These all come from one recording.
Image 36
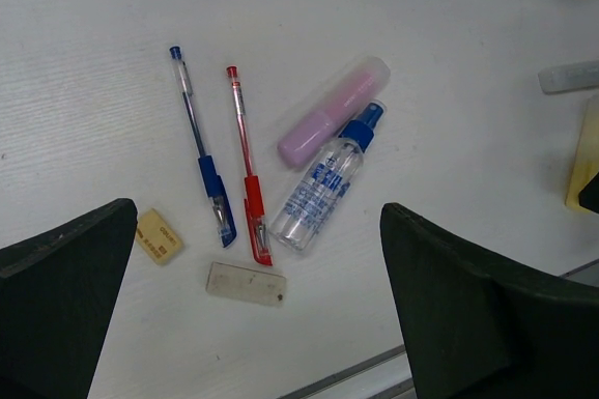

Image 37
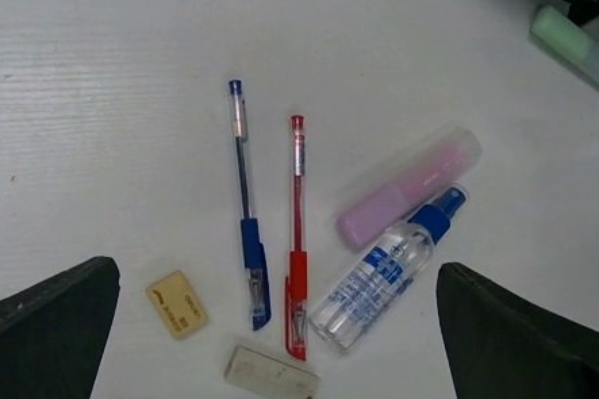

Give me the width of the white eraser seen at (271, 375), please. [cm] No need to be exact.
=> 2 cm or so.
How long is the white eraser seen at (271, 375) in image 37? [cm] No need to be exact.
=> It measures roughly 6 cm.
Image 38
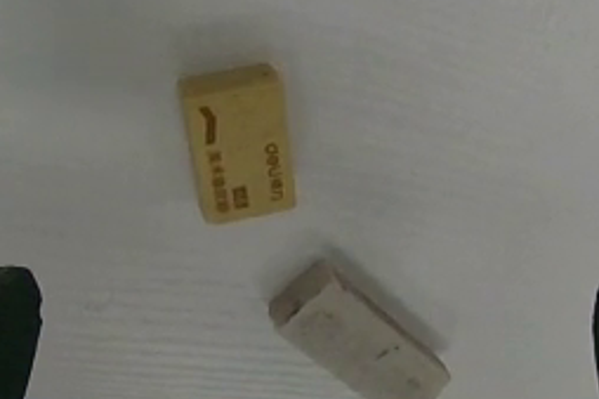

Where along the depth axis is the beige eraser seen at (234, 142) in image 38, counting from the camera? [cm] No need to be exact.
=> Roughly 20 cm from the viewpoint.
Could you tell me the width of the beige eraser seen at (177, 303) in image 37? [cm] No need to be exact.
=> Something like 2 cm.
